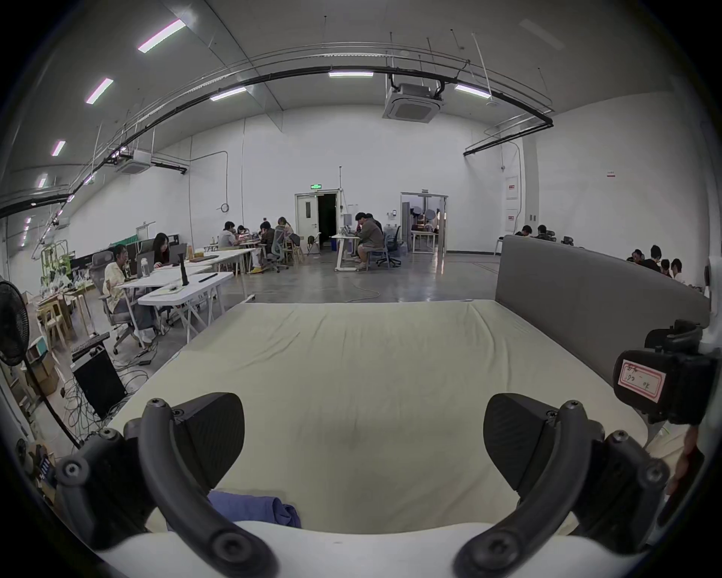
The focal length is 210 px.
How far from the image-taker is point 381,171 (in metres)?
6.34

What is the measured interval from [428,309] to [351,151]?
22.048ft

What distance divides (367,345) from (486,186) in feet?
27.05

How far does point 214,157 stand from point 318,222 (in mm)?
5039

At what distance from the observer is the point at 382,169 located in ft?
20.77

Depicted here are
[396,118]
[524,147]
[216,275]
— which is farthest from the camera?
[524,147]

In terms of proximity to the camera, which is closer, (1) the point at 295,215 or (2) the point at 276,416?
(2) the point at 276,416

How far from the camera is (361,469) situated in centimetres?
40.1

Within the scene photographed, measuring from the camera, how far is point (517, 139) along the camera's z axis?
494.5 centimetres

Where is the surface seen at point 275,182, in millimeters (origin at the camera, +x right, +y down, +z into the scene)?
(-2896, -3636, 6303)

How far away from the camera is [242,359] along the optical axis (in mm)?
816

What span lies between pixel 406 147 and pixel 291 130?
395.8cm

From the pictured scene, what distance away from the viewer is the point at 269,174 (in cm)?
620.5

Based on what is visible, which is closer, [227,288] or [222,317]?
[222,317]

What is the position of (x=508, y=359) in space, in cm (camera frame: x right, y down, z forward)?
(64.2, 30.5, 76.0)

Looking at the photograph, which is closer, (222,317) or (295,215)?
(222,317)

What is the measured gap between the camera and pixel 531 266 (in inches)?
40.69

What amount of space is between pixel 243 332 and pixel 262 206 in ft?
22.54

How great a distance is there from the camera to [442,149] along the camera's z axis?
608.2 cm

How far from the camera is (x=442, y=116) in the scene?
18.520ft

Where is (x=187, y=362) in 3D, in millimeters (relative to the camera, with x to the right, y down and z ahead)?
(-797, 334, 736)

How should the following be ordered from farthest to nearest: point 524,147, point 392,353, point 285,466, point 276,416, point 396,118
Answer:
point 524,147 > point 396,118 > point 392,353 > point 276,416 > point 285,466

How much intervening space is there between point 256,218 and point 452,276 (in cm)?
642.9
